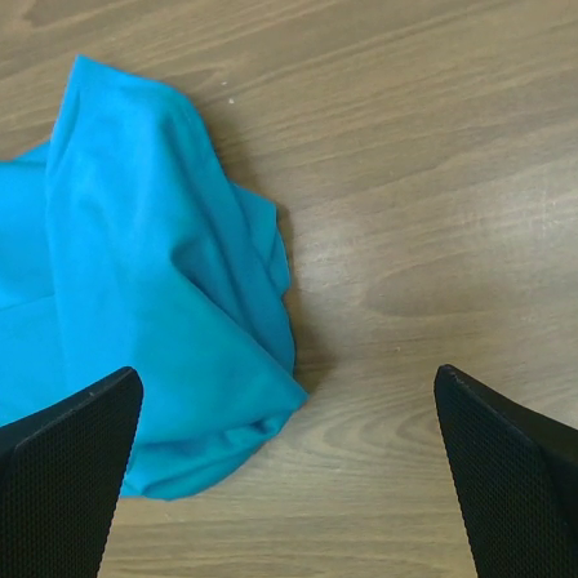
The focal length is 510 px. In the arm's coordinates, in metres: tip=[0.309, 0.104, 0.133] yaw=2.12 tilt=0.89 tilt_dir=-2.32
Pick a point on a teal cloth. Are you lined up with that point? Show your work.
Teal cloth: pixel (67, 263)
Where the gripper would land if lowered vertically: (368, 344)
Gap right in the image ≈ -0.162 m
Gap up in the image ≈ 0.045 m
Image right, in the arm's axes = (cos(yaw), sin(yaw)) = (cos(2.12), sin(2.12)) = (-0.522, 0.853)
Image up, in the arm's axes = (-sin(yaw), cos(yaw)) = (-0.853, -0.522)
Move = gap right × image right + gap up × image up = -0.162 × (-0.522, 0.853) + 0.045 × (-0.853, -0.522) = (0.046, -0.162) m
New position = tip + move = (0.309, 0.104) + (0.046, -0.162) = (0.355, -0.058) m
Distance to move = √(0.046² + (-0.162)²) = 0.168 m
Lined up (within 0.02 m)? 0.168 ≥ 0.02, so no
